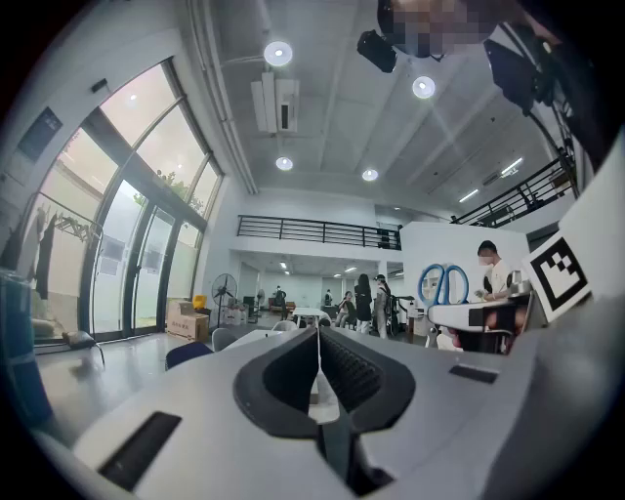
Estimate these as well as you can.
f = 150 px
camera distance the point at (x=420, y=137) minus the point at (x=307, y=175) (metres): -2.0
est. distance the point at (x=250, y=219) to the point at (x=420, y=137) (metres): 6.4
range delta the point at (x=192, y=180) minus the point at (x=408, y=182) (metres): -2.6
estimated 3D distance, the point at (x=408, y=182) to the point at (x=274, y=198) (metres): 5.6
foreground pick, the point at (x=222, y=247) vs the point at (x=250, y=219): point at (x=222, y=247)
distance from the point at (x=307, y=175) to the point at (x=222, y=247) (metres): 4.1
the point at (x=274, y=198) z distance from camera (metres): 5.2
